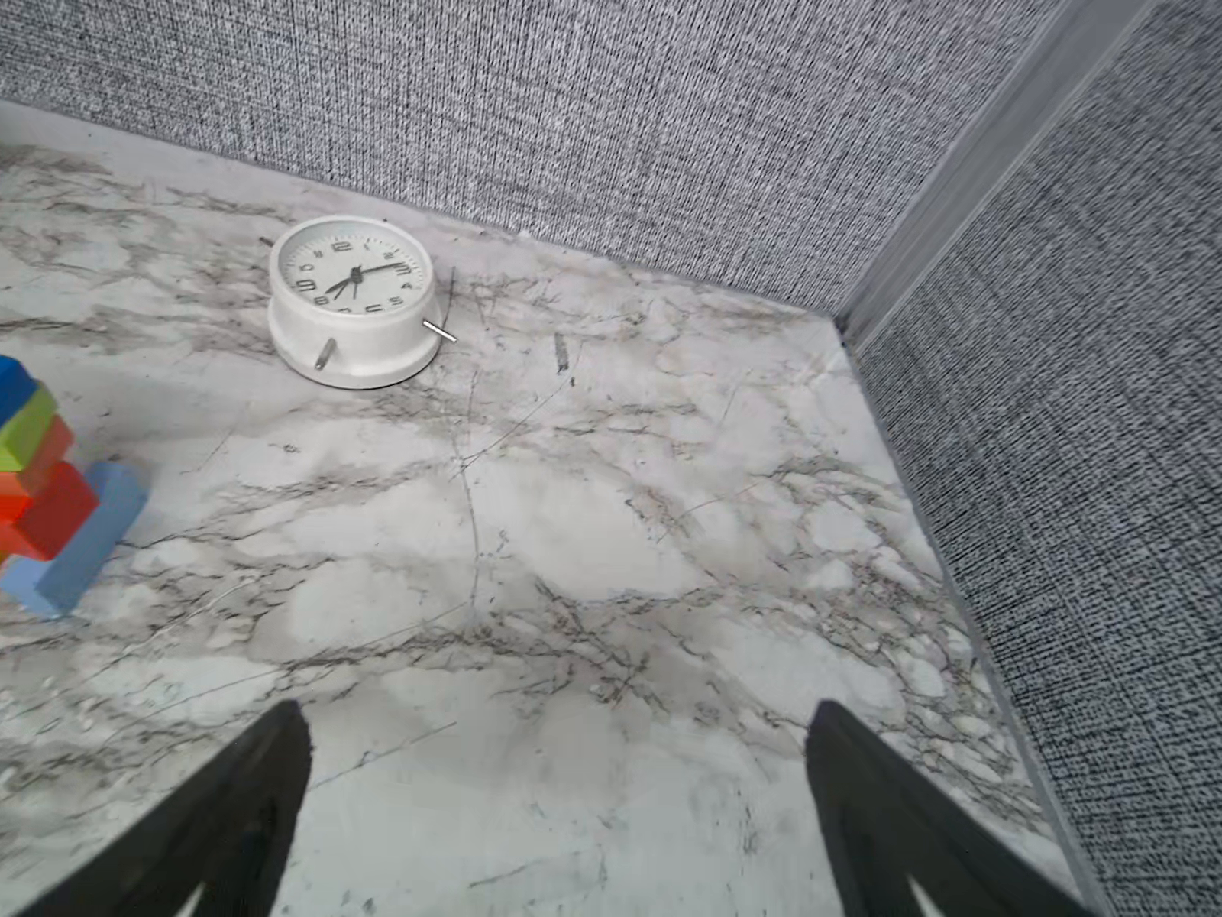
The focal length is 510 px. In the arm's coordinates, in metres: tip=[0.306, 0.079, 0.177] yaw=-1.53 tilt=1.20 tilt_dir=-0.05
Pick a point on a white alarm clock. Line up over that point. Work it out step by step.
White alarm clock: pixel (356, 319)
Where the gripper would land: (471, 844)
Gap right in the picture ≈ -0.100 m
Gap up in the picture ≈ 0.231 m
Picture right, in the arm's axes = (cos(yaw), sin(yaw)) = (cos(-1.53), sin(-1.53)) = (0.041, -0.999)
Picture up, in the arm's axes = (-sin(yaw), cos(yaw)) = (0.999, 0.041)
Move = gap right · picture right + gap up · picture up = -0.100 · (0.041, -0.999) + 0.231 · (0.999, 0.041) = (0.227, 0.109) m
Target = tip + move = (0.306, 0.079) + (0.227, 0.109) = (0.533, 0.188) m
Length of the move = √(0.227² + 0.109²) = 0.252 m
Lined up before moving (within 0.02 m)? 0.252 ≥ 0.02, so no
